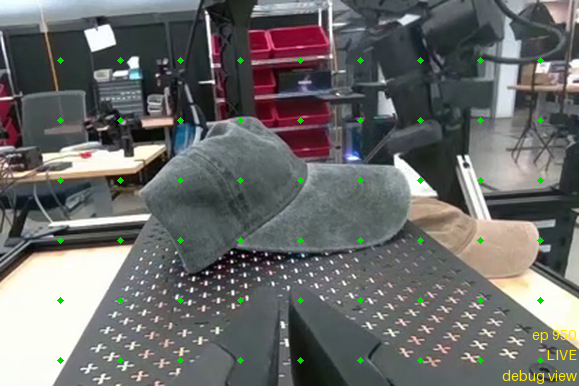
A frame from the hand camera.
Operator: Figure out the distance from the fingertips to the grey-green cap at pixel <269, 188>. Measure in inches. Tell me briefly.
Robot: From the fingertips, the distance to the grey-green cap at pixel <269, 188> comes to 8.1 inches.
